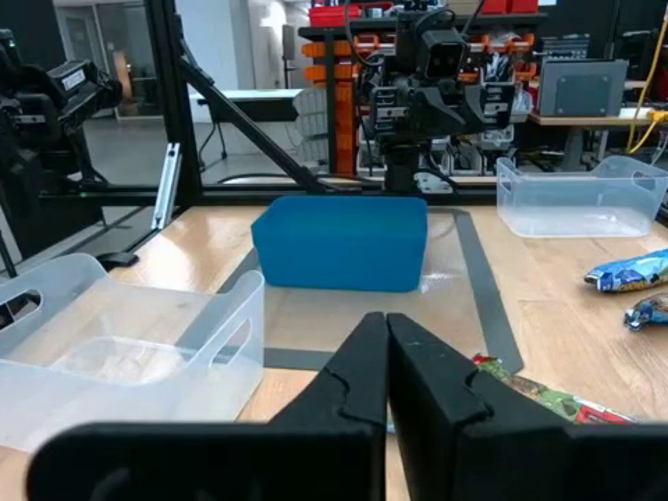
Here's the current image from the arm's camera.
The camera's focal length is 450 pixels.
Q1. Less than 2.5 metres between the lens and pixel x=265, y=28?
A1. No.

Q2. What's the z-distance of pixel x=344, y=137 from the camera? [meters]
A2. I'd estimate 2.69 metres.

Q3. How far is pixel x=16, y=234 from me, looking through this camera? [meters]
A3. I'd estimate 2.51 metres.

Q4. Does the camera see pixel x=185, y=405 from a shorter distance than pixel x=539, y=99?
A4. Yes.

